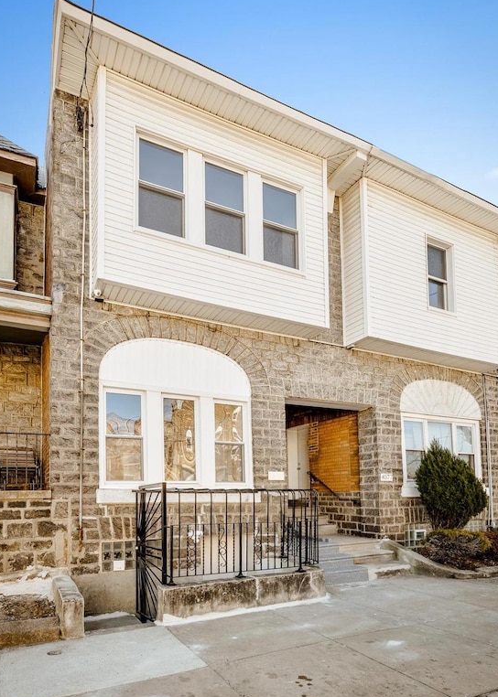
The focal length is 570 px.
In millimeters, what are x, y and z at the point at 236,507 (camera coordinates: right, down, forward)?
(-195, 2543, 9146)

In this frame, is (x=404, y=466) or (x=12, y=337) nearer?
(x=12, y=337)

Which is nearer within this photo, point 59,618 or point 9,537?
point 59,618

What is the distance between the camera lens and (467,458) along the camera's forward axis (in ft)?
41.7

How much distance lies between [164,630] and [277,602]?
1654mm

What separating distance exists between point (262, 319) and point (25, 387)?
3975 millimetres

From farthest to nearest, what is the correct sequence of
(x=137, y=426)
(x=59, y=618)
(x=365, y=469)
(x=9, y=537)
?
(x=365, y=469), (x=137, y=426), (x=9, y=537), (x=59, y=618)

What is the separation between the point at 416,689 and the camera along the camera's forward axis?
15.0 ft

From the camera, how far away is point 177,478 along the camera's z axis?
879 cm

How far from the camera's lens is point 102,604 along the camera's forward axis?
25.1 ft

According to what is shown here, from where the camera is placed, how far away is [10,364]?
9.23 meters

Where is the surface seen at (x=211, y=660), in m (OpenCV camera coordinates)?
(-0.34, 2.89, 5.27)

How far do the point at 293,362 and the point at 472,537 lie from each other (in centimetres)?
456

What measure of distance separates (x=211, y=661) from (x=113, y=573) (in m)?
2.96

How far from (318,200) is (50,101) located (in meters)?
4.78

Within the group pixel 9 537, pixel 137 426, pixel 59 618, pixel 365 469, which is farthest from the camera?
pixel 365 469

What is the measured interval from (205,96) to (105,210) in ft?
8.60

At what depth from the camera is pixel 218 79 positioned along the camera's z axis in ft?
29.5

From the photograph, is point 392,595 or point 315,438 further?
point 315,438

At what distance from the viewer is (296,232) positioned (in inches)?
410

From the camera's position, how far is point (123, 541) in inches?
313

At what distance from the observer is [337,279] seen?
454 inches

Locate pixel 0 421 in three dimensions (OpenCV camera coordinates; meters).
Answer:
(-3.82, 1.12, 8.93)
